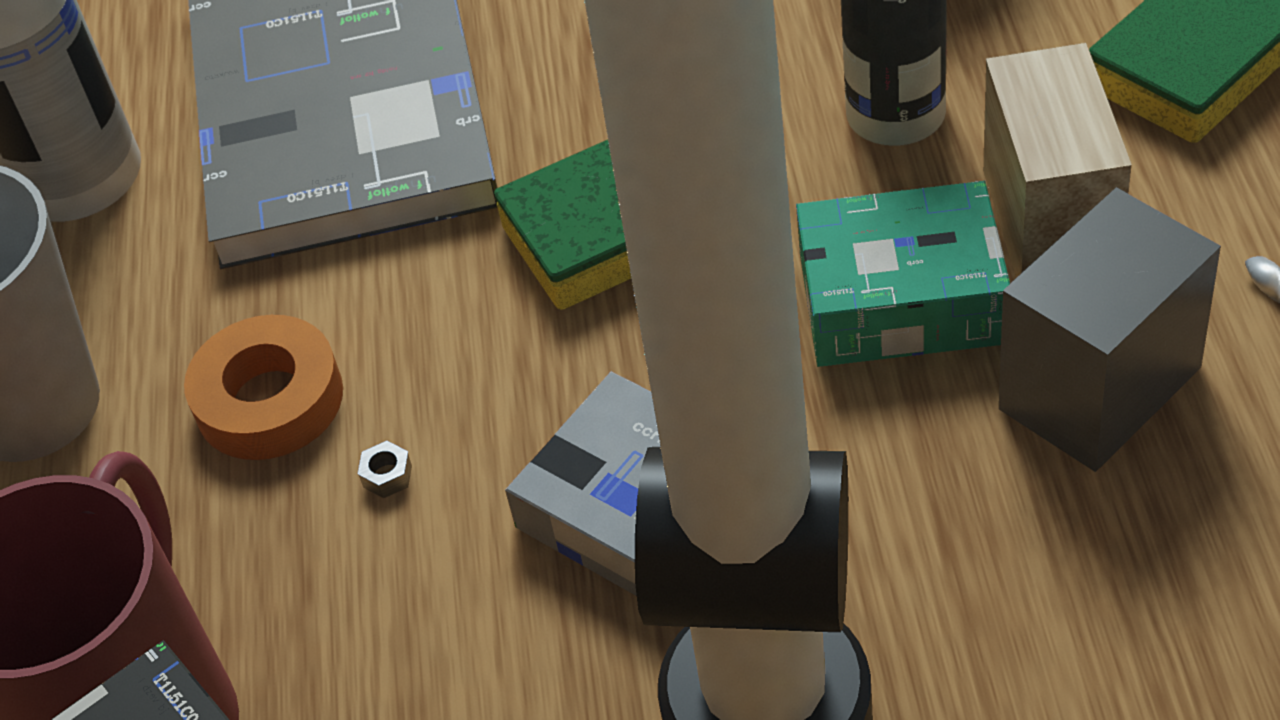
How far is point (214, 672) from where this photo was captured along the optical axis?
0.758m

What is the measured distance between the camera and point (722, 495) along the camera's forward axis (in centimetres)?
60.6

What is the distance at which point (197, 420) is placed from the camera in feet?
2.832

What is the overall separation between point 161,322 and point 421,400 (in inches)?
5.32

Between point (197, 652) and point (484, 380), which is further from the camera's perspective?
point (484, 380)

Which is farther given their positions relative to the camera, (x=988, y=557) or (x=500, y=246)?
(x=500, y=246)

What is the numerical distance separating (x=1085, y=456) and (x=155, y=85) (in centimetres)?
50.4

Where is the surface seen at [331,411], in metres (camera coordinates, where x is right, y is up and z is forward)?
(-0.132, -0.022, 0.870)

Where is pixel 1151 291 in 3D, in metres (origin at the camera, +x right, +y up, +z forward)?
(0.194, 0.026, 0.772)

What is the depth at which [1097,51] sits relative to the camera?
92.9cm

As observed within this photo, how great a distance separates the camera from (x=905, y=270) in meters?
0.845

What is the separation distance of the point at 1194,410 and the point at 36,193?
0.477 m

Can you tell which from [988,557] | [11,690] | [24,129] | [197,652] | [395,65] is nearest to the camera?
[11,690]

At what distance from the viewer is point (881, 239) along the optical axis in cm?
85.8

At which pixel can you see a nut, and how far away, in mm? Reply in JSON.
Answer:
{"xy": [380, 460], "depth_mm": 851}

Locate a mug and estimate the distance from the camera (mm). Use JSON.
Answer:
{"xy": [86, 585], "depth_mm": 772}

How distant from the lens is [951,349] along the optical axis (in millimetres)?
858

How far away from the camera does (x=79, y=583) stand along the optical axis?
0.770m

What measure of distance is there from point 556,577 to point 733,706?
0.418 feet
